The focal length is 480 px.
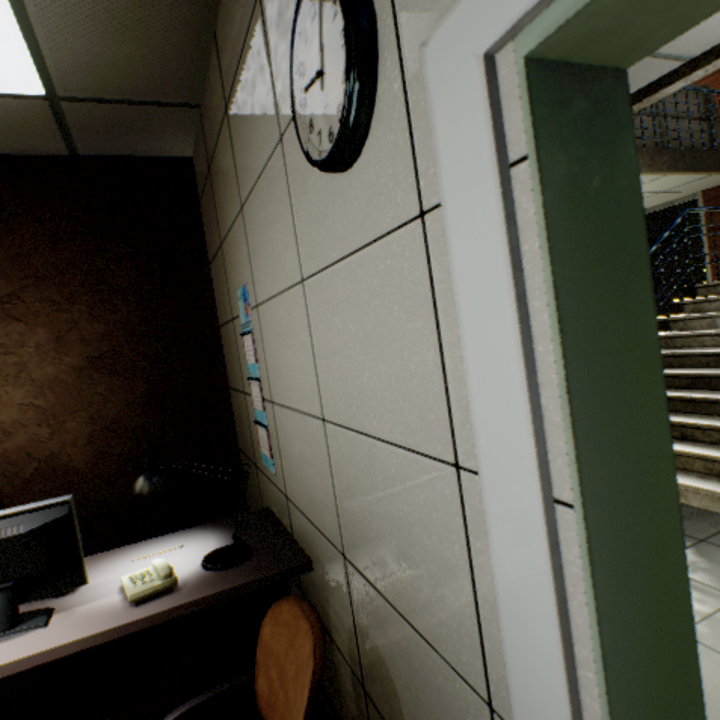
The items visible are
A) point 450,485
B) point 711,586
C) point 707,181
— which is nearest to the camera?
point 450,485

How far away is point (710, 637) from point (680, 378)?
10.6 feet

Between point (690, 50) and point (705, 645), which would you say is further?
point (690, 50)

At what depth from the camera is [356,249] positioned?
121 cm

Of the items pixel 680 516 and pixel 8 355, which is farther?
pixel 8 355

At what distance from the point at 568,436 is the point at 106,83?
305cm

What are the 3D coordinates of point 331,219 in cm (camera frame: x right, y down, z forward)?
(-8, -39, 134)

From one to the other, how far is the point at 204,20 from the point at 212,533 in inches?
96.2

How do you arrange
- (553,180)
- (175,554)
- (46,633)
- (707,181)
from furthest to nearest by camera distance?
(707,181), (175,554), (46,633), (553,180)

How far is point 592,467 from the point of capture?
673mm

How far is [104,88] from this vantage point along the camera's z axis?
2.68m

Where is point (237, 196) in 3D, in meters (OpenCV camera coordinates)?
(-0.61, -0.82, 2.44)

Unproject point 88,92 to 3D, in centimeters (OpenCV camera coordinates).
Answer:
(-151, -149, 270)

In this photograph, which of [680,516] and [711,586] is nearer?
[680,516]

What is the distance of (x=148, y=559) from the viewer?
86.5 inches

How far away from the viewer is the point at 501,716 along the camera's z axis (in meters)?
0.93

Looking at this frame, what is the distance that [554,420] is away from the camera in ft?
2.24

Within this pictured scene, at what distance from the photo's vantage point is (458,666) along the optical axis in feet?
3.49

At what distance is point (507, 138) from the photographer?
2.23 ft

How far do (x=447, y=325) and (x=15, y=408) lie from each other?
3.48m

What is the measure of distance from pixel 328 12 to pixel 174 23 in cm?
164

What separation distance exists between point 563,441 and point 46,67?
3035mm

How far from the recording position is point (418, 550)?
116cm
